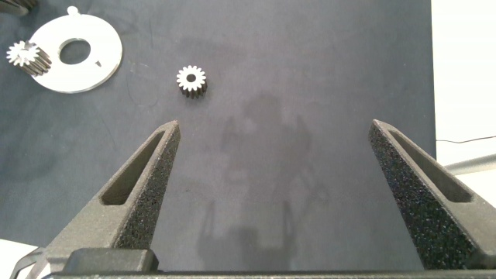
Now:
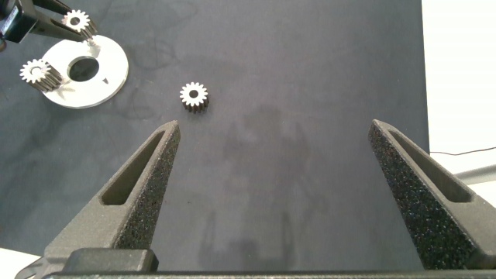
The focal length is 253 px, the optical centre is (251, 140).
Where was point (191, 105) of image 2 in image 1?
[189, 89]
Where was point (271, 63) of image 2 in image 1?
[272, 46]
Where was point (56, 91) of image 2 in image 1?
[46, 75]
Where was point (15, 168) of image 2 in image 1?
[5, 155]
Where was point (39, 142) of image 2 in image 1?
[30, 128]
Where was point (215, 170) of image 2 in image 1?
[214, 158]
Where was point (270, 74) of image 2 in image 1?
[271, 58]
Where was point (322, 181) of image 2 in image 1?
[325, 169]
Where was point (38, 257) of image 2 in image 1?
[32, 247]
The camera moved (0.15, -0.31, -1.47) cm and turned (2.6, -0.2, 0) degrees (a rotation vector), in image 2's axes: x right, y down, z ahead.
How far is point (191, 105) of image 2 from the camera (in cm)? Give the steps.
In image 1: (189, 89)
Lens distortion: small
With the camera's turn undone = (189, 89) rotated by (-2.6, 0.2, 0) degrees = (190, 101)
Disparity in y = 101 - 105 = -4 px, too small to triangulate
Depth by eye ≈ 38.5 cm
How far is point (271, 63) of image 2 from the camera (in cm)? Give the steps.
In image 1: (272, 46)
Lens distortion: small
With the camera's turn undone = (272, 46) rotated by (-2.6, 0.2, 0) degrees = (273, 59)
Disparity in y = 59 - 63 = -4 px, too small to triangulate
Depth by eye ≈ 44.5 cm
